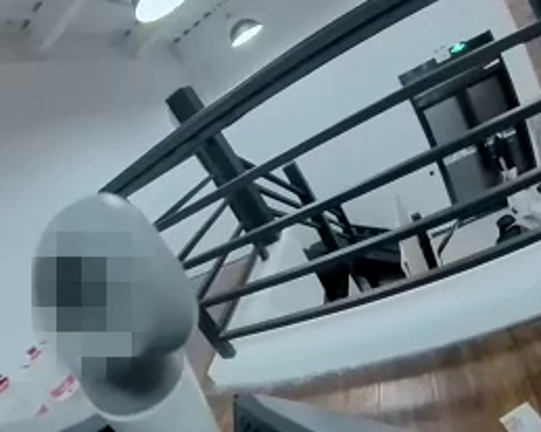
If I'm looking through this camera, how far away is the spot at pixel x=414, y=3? Depth: 0.7 metres.
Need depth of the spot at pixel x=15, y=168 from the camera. Maybe 1.9 metres.
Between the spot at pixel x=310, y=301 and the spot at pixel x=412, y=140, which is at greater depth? That's the spot at pixel x=412, y=140.
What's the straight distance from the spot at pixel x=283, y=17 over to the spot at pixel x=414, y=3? Approximately 5.0 metres.
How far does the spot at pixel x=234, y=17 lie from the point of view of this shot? I'd say 5.0 metres.
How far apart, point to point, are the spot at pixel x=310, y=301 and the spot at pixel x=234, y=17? It's about 4.9 metres.
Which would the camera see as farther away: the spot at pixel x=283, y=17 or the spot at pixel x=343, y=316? The spot at pixel x=283, y=17 is deeper.
